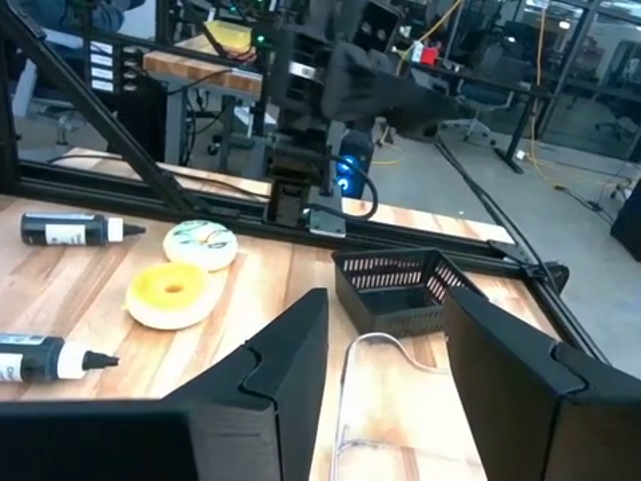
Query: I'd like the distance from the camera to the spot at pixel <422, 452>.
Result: Seen from the camera, the spot at pixel <422, 452> lies at a depth of 0.35 m.
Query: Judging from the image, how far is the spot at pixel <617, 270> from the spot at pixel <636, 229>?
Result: A straight line from the spot at pixel <617, 270> to the spot at pixel <636, 229> would be 0.49 m long.
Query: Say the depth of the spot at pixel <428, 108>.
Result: The depth at the spot at pixel <428, 108> is 0.35 m.
